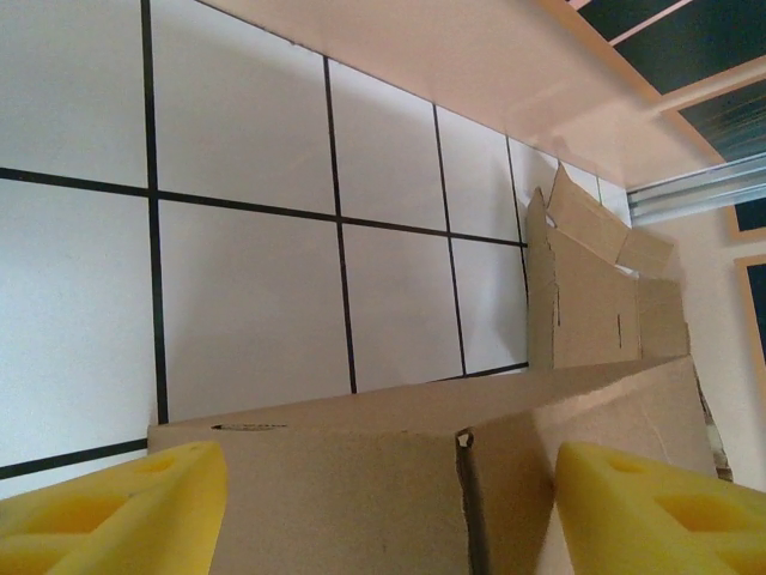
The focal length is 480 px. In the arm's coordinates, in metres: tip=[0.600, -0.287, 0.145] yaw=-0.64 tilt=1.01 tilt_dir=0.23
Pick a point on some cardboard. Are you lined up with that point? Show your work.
Cardboard: at (426, 478)
Going straight down, the gripper lands at: (387, 462)
Gap right in the image ≈ -0.004 m
Gap up in the image ≈ -0.001 m
Image right, in the arm's axes = (cos(yaw), sin(yaw)) = (cos(-0.64), sin(-0.64)) = (0.802, -0.597)
Image up, in the arm's axes = (-sin(yaw), cos(yaw)) = (0.597, 0.802)
Move = gap right * image right + gap up * image up = -0.004 * (0.802, -0.597) + (-0.001) * (0.597, 0.802) = (-0.004, 0.002) m
Goal = tip + move = (0.600, -0.287) + (-0.004, 0.002) = (0.596, -0.285) m
Distance to move = sqrt((-0.004)^2 + 0.002^2) = 0.004 m
Lined up (within 0.02 m)? 0.004 < 0.02, so yes
